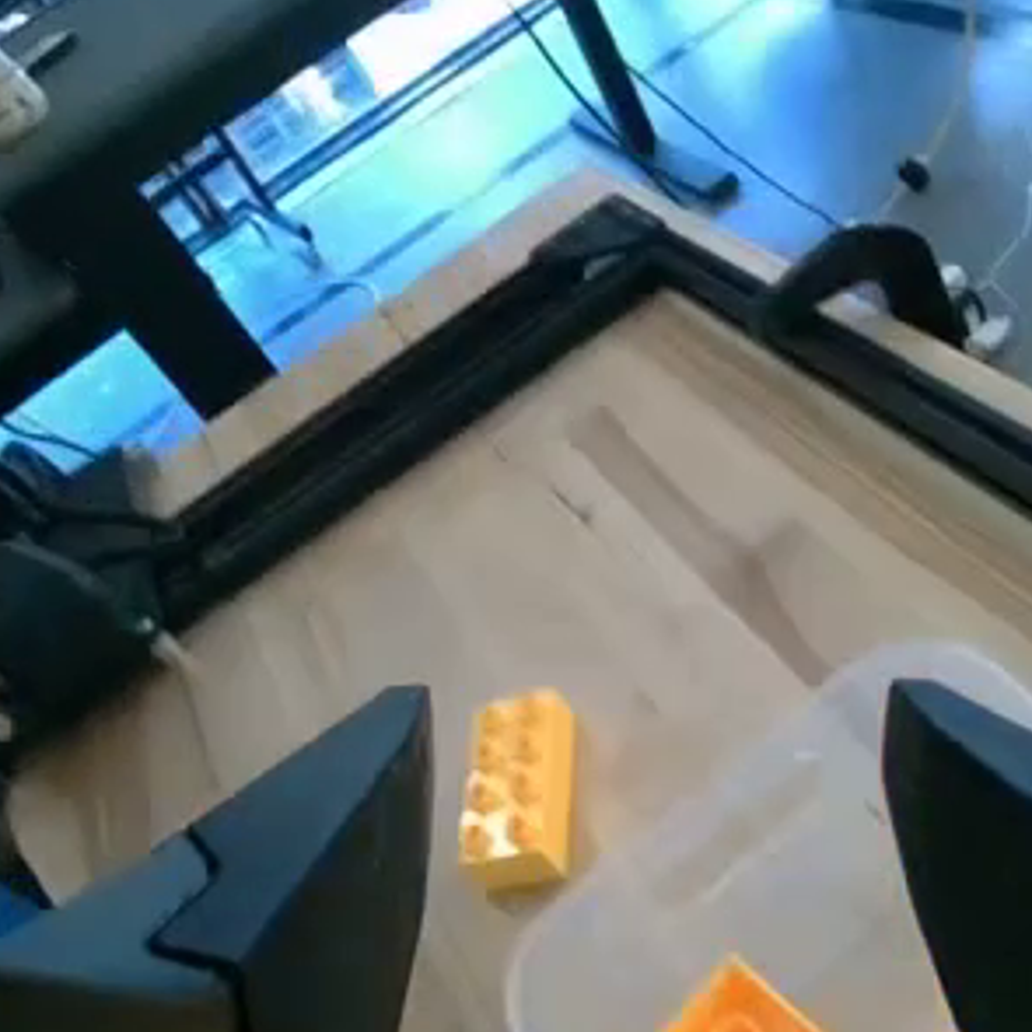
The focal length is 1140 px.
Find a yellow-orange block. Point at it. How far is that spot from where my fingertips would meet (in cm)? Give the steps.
Where the fingertips would meet: pixel (667, 729), depth ≈ 10.9 cm
Yellow-orange block: pixel (516, 827), depth ≈ 36.7 cm
Ahead = object depth - fingertip depth = 36.7 - 10.9 = 25.8 cm
Right of the fingertips ≈ -2.4 cm
Down from the fingertips ≈ 7.6 cm
Total distance = sqrt(ahead^2 + right^2 + down^2) = sqrt(25.8^2 + (-2.4)^2 + 7.6^2) = 27.0 cm
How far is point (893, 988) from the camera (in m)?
0.303
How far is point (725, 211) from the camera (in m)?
2.405
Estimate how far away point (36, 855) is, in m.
0.494
